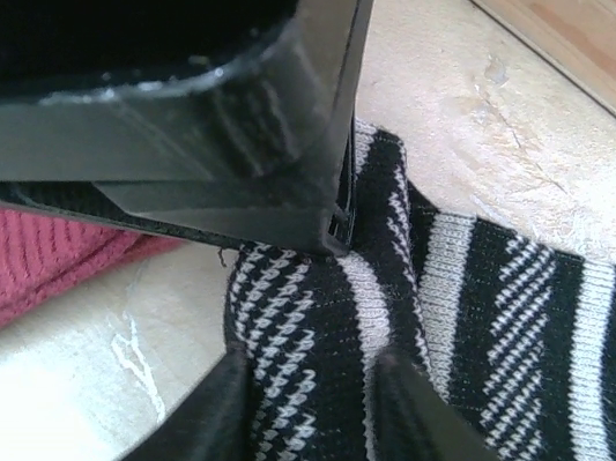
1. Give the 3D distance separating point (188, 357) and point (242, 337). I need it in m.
approximately 0.038 m
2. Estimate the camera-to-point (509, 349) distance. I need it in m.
approximately 0.124 m
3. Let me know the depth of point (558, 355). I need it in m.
approximately 0.124 m
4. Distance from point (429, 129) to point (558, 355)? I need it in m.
approximately 0.082 m
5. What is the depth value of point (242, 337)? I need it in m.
approximately 0.088 m
